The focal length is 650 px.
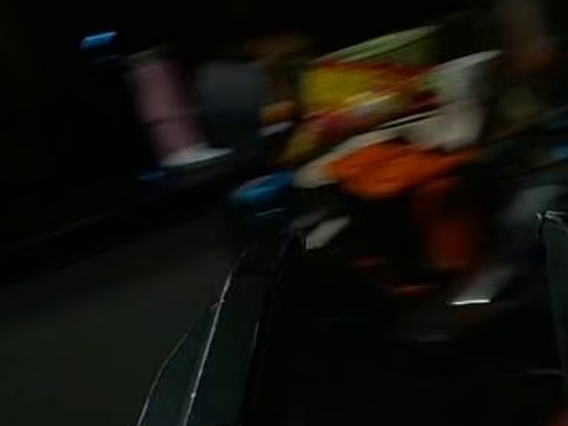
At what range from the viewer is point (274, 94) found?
3.276 ft

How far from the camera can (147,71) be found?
1.05 meters

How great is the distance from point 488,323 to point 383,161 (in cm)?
16.2

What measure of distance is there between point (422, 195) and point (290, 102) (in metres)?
0.57

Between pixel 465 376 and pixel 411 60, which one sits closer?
pixel 465 376

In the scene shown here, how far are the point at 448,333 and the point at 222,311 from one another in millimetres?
344

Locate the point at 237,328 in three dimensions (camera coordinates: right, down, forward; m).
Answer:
(-0.005, 0.013, 0.079)

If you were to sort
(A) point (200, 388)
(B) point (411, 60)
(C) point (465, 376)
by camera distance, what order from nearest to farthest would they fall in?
(A) point (200, 388) < (C) point (465, 376) < (B) point (411, 60)

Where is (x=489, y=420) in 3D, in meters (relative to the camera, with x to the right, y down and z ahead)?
(0.101, 0.101, 0.316)

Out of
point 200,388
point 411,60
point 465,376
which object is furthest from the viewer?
point 411,60

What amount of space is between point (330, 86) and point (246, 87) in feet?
0.47

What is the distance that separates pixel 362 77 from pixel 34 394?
2.029ft

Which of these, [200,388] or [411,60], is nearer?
[200,388]

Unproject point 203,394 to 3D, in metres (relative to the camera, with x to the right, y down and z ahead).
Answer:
(-0.008, 0.019, 0.072)

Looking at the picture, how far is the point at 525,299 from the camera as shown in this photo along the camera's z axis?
404 mm

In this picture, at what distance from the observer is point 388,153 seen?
0.52 metres

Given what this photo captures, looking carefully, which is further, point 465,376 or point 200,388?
point 465,376

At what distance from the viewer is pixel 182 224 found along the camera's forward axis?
3.010ft

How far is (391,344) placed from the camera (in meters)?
0.41

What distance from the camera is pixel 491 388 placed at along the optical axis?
33.8 centimetres

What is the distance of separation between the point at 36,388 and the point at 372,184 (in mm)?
645

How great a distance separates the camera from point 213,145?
3.366 feet

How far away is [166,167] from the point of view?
1.05m
